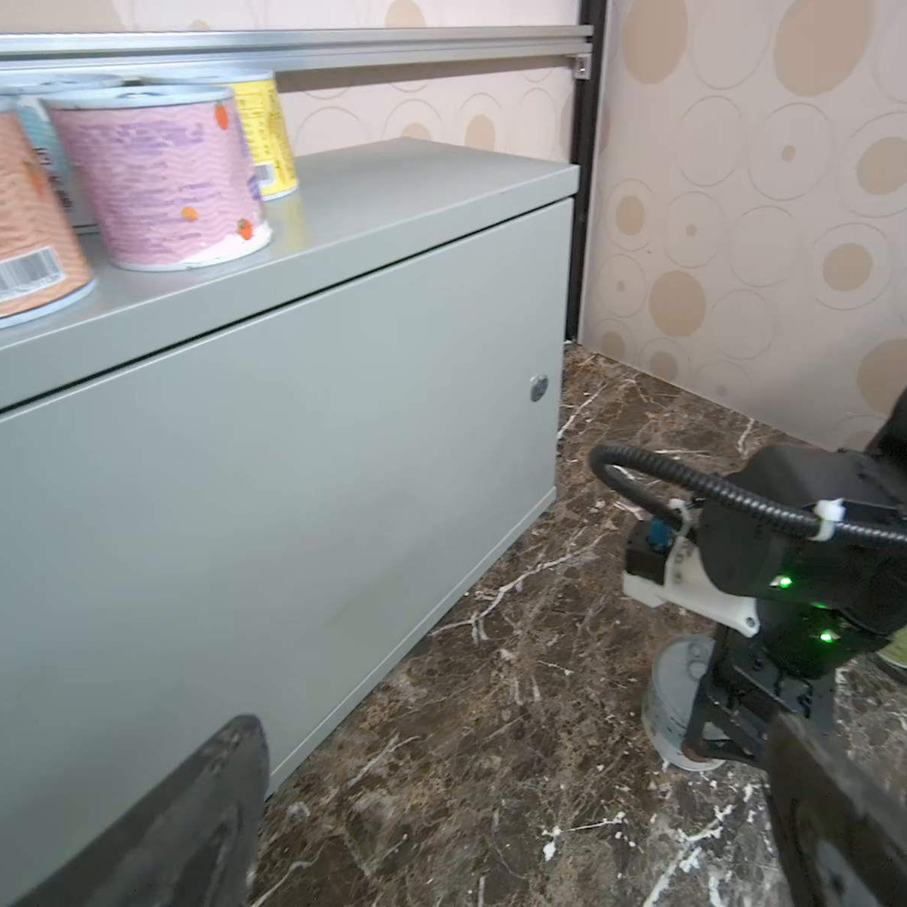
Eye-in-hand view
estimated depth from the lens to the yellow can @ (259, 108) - 30.9 cm.
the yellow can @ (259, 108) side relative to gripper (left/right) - Left.
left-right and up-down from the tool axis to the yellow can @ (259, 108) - 15.3 cm to the left / 12.4 cm up.
